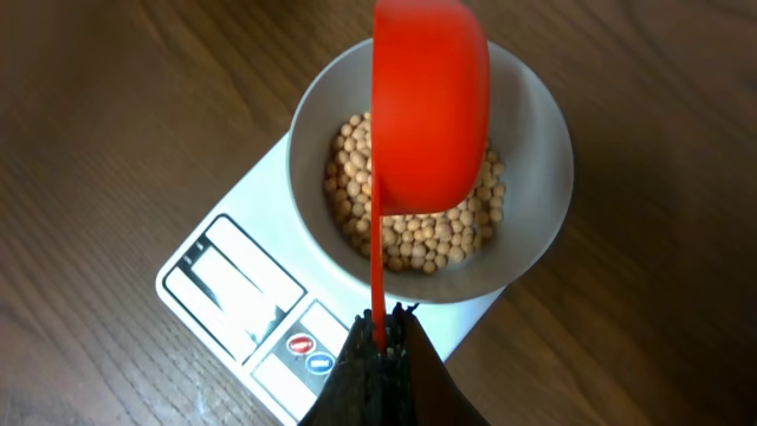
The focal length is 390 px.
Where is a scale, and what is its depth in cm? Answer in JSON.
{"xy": [264, 299], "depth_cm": 21.5}
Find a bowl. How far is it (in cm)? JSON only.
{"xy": [529, 135], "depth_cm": 18.4}
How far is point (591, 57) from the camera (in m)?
0.266
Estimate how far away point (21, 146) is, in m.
0.254
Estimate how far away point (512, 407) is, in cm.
22.3
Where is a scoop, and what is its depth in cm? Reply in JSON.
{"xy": [429, 96], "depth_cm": 8.9}
